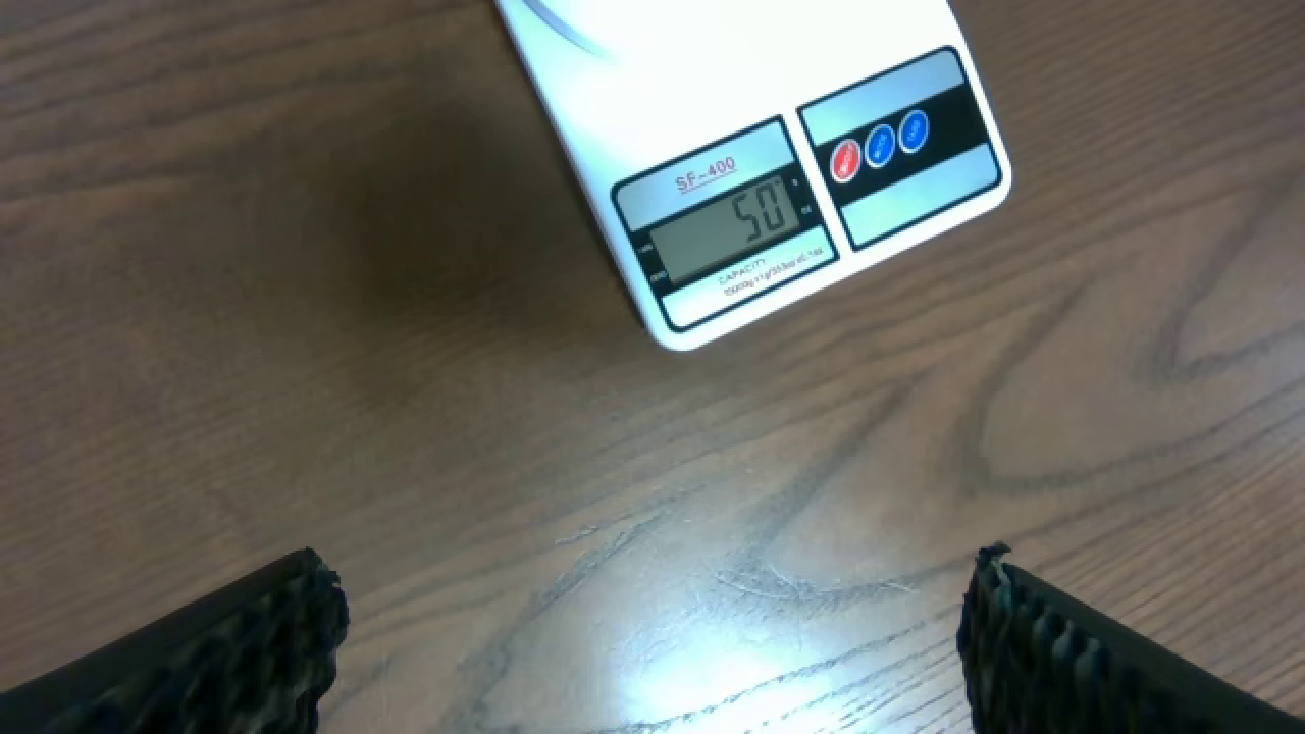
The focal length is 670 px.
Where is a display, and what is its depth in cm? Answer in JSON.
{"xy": [745, 221], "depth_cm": 23.1}
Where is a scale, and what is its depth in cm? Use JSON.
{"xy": [777, 129], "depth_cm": 23.2}
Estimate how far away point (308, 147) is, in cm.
23.3
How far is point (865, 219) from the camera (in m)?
0.24
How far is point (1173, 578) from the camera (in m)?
0.26
